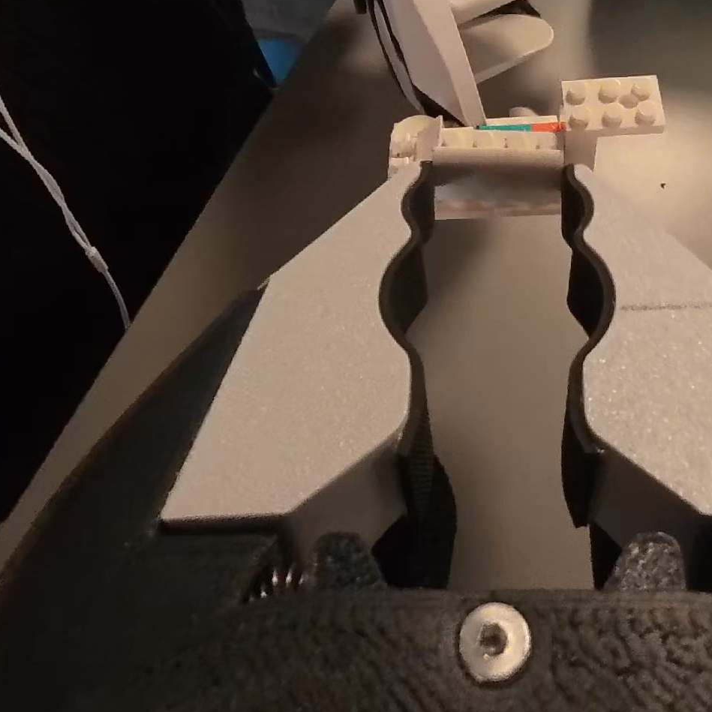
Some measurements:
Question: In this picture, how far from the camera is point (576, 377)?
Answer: Estimated at 0.077 m.

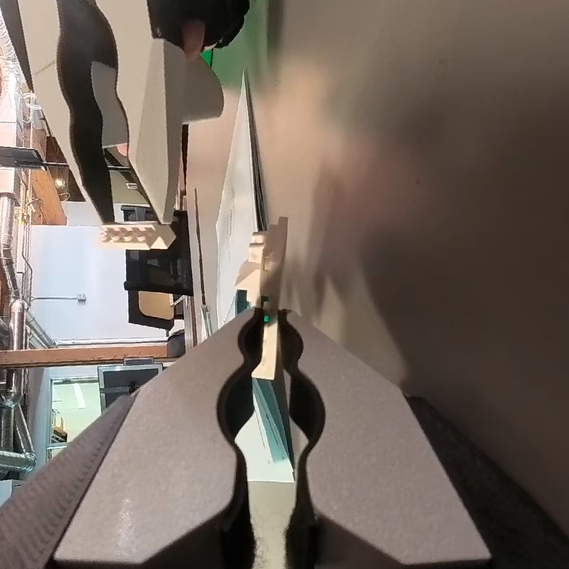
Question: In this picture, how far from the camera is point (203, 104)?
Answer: Estimated at 0.222 m.

